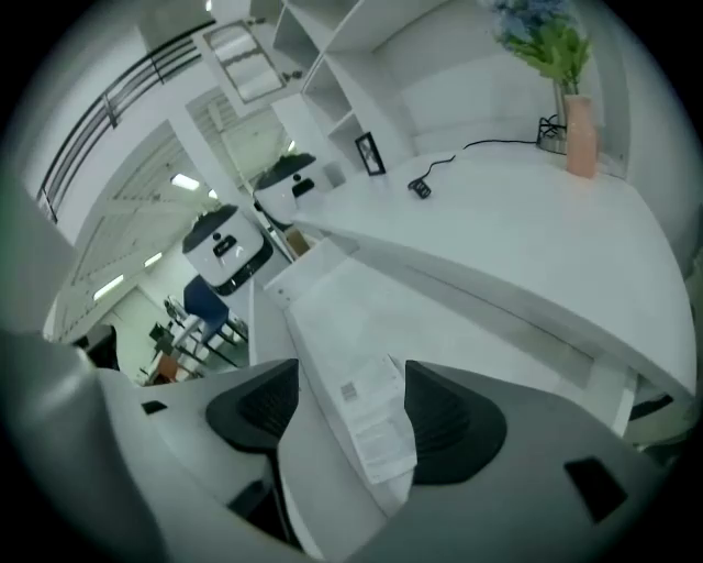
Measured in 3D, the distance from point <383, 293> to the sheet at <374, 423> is 21.4 cm.
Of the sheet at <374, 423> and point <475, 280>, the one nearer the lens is point <475, 280>.
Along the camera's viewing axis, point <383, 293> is 31.2 cm out.
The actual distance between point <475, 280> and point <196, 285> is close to 193.5 cm.
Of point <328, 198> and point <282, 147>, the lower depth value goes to point <328, 198>.
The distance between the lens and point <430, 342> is 20.6 cm.
